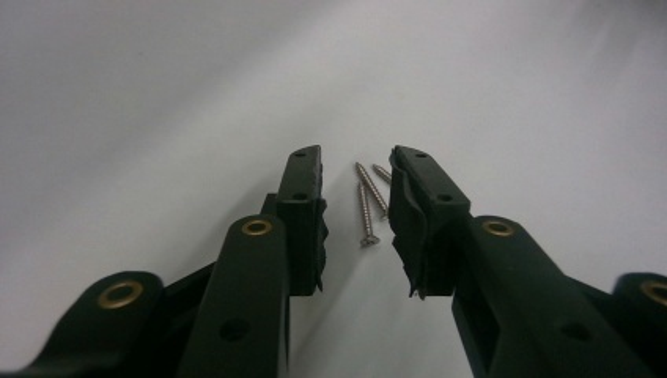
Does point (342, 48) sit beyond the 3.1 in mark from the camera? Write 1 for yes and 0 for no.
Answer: 1
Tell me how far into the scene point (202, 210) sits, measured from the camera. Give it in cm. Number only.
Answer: 11.5
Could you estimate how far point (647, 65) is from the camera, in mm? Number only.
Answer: 197
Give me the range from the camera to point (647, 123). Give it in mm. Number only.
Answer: 177
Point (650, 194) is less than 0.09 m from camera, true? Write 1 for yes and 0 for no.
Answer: 0
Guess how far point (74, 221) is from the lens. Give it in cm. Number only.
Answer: 10.6
